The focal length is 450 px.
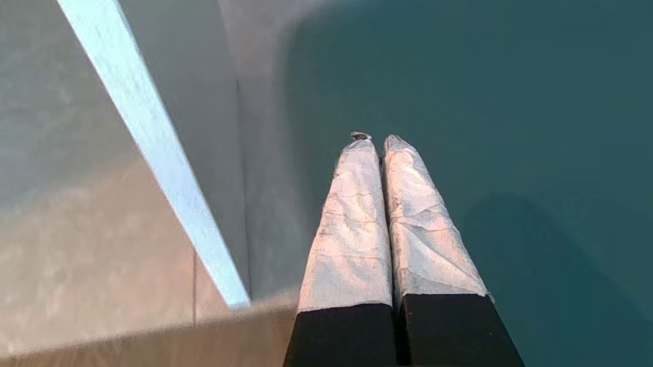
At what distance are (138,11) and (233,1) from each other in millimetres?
1101

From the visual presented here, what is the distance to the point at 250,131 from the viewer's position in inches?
42.05

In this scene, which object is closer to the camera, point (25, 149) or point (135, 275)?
point (135, 275)

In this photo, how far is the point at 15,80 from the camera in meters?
1.212

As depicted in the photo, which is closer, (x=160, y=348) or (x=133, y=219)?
(x=160, y=348)

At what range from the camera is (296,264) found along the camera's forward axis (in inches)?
33.84

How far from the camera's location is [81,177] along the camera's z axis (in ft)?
3.284

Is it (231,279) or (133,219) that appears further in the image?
(133,219)

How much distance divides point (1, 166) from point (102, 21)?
0.885m

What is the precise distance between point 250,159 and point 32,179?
484 millimetres

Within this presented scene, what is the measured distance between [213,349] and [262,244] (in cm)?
21.2

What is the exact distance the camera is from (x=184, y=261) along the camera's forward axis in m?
0.868

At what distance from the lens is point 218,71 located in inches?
33.32

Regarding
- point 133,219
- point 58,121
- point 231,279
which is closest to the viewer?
point 231,279

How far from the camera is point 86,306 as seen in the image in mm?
818

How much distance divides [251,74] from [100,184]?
0.462 m

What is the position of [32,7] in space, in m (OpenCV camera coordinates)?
(-0.933, -0.562, 1.429)

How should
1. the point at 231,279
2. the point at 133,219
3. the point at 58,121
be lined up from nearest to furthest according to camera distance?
the point at 231,279
the point at 133,219
the point at 58,121

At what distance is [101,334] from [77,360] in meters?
0.051

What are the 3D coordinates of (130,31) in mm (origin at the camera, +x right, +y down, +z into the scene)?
(-158, -123, 363)

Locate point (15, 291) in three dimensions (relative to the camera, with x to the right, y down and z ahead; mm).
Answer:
(-574, 200, 839)

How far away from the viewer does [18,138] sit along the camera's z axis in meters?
1.081

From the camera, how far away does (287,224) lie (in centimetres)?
91.2
